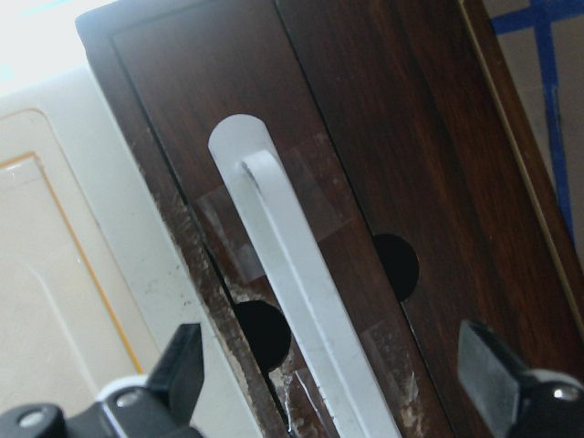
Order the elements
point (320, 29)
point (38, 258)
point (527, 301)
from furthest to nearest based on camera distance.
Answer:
point (527, 301), point (320, 29), point (38, 258)

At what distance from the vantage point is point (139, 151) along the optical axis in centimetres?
20.0

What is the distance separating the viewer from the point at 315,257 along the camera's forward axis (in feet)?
0.598

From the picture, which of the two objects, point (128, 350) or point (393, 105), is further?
point (393, 105)

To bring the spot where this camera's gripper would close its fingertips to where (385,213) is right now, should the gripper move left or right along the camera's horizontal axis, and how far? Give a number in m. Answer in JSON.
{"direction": "right", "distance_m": 0.034}

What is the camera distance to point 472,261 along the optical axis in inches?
9.43

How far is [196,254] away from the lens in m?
0.206

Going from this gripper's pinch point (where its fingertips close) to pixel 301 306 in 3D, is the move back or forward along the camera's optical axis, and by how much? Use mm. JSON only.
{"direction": "forward", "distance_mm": 45}

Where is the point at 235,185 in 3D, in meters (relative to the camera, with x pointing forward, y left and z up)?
(0.202, 0.030, 0.015)

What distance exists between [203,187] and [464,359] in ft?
0.444

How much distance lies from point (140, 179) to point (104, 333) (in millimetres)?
76

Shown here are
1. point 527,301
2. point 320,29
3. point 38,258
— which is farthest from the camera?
point 527,301

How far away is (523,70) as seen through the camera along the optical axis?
232mm

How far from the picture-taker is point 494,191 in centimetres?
24.2

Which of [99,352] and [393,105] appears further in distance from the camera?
[393,105]

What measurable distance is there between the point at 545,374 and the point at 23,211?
0.214m

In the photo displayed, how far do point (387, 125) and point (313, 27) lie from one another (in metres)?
0.063

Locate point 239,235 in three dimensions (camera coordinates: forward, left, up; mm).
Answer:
(210, 29, -9)

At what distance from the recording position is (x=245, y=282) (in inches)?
8.31

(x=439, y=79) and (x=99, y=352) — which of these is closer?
(x=99, y=352)

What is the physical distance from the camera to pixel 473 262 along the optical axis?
0.786 feet

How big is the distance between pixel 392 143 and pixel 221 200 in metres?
0.095

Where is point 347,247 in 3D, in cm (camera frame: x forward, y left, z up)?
(22.3, -2.5, -1.6)

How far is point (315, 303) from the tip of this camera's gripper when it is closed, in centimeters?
2.4

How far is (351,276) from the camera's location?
0.734 feet

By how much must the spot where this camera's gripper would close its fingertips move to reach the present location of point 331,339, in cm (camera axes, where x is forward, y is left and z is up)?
(2.6, -0.3, -1.5)
